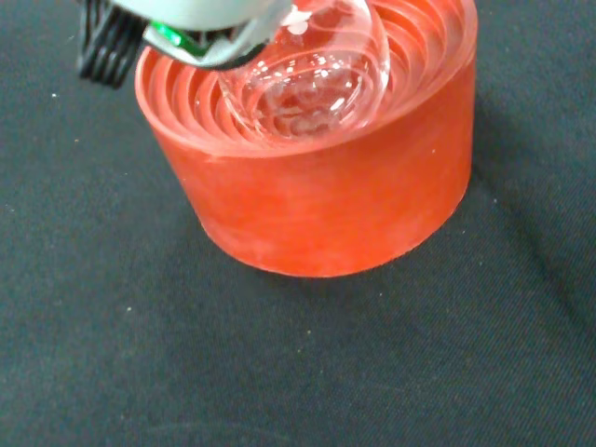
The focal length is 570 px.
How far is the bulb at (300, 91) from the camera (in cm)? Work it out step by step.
Physical size ≈ 4.7 cm
Edge pixels: (256, 135), (378, 18)
Size in pixels = √((378 − 256)² + (135 − 18)²) = 169 px
Depth = focal length × physical size ÷ size in pixels = 570 × 4.7 ÷ 169 = 15.9 cm
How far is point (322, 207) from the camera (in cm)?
14.2
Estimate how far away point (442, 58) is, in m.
0.15
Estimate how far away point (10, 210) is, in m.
0.21
